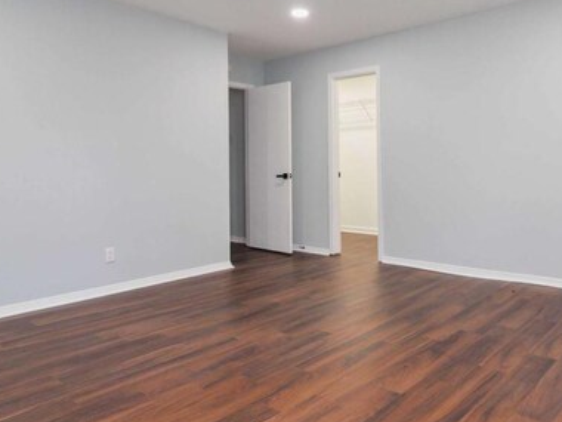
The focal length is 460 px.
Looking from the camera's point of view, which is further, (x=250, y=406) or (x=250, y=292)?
(x=250, y=292)

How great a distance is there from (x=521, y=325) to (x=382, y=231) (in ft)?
7.38

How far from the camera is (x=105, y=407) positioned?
2.13 m

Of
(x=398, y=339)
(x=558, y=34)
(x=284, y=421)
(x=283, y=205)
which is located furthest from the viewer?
(x=283, y=205)

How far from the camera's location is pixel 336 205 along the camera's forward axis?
5.52m

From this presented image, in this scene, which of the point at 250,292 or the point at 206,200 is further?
the point at 206,200

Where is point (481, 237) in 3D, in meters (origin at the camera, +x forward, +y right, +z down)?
(4.09, 1.90, 0.25)

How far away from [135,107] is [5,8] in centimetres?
111

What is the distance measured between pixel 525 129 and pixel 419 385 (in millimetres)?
2718

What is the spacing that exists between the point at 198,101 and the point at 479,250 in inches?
123

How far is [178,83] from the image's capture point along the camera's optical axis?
4505 millimetres

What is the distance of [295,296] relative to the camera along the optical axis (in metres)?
3.74

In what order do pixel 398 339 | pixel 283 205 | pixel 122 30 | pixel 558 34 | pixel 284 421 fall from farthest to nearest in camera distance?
pixel 283 205 → pixel 122 30 → pixel 558 34 → pixel 398 339 → pixel 284 421

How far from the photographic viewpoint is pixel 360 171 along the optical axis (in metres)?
7.61

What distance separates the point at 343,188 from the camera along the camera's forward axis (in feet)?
25.8

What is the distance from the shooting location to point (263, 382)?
7.37 ft

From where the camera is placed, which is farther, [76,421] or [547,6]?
[547,6]

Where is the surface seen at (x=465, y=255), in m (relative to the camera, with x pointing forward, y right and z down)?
(4.22, 1.80, 0.43)

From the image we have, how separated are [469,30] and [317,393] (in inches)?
142

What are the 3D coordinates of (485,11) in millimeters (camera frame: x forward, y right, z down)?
(3929, 1898, -1847)

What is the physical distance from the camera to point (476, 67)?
403 cm

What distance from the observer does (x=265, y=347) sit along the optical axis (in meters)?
2.69

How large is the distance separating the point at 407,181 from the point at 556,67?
1.75 metres
